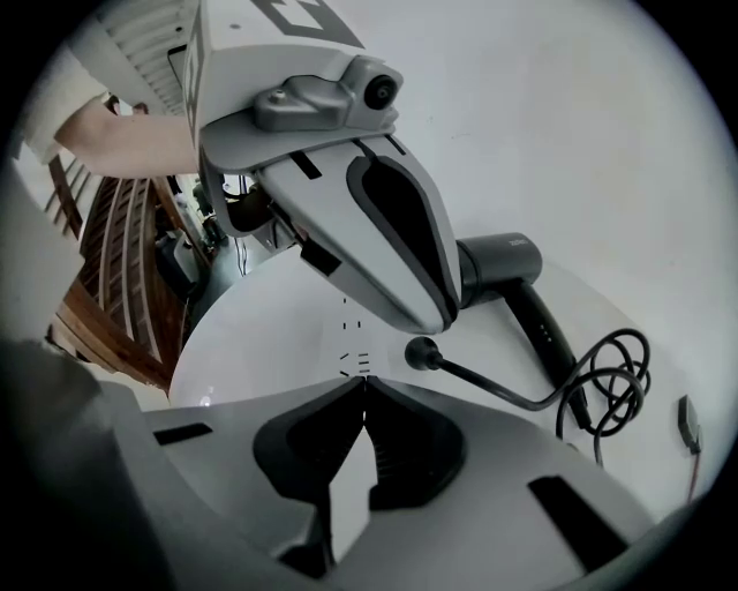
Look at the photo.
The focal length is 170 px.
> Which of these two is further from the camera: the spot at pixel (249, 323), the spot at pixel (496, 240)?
the spot at pixel (249, 323)
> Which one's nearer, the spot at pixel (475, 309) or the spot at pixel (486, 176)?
the spot at pixel (475, 309)
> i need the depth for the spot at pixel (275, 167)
~6.1cm
